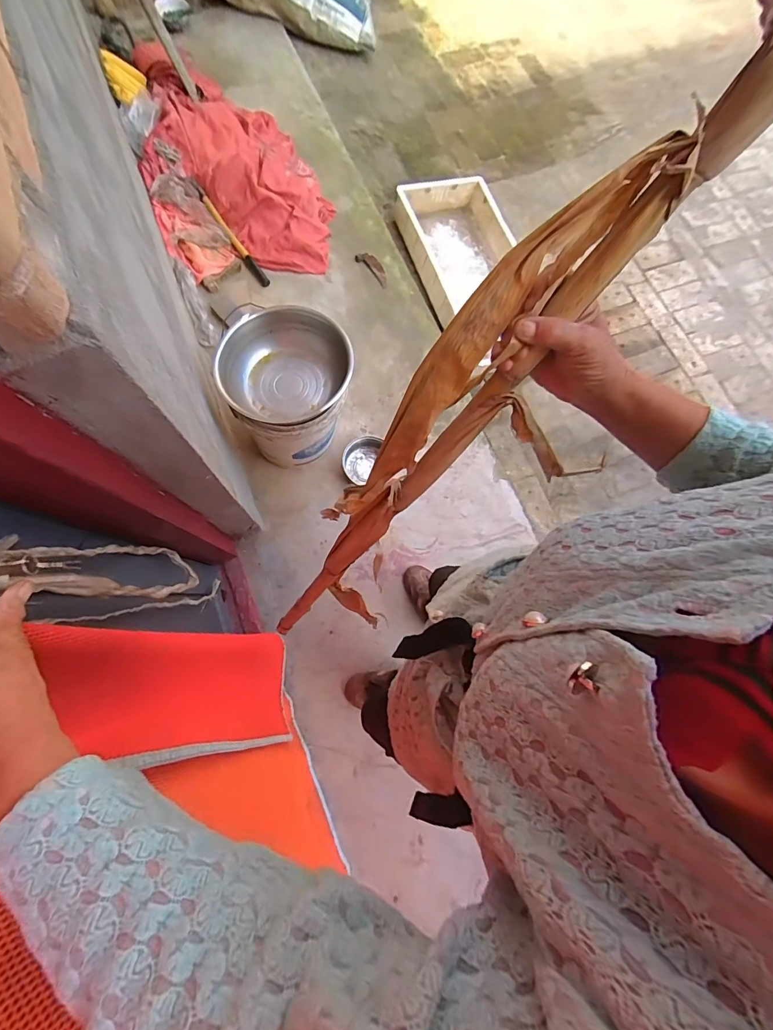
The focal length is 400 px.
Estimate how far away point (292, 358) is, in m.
0.934
